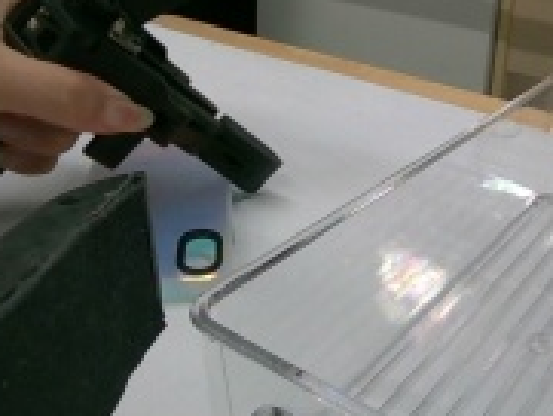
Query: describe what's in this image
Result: A hand holds a black device over a pale item with a black rounded ring on a white table, with a clear plastic container on the right and a dark angular object at lower left.
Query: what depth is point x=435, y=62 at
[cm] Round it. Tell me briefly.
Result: Estimated at 163 cm.
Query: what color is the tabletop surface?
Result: The tabletop is white.
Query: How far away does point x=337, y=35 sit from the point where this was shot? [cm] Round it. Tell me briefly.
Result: 180 cm, roughly.
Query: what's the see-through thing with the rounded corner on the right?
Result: It's a clear plastic tray or bin.
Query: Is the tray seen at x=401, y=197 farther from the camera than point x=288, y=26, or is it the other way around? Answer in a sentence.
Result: Point x=288, y=26 is more distant.
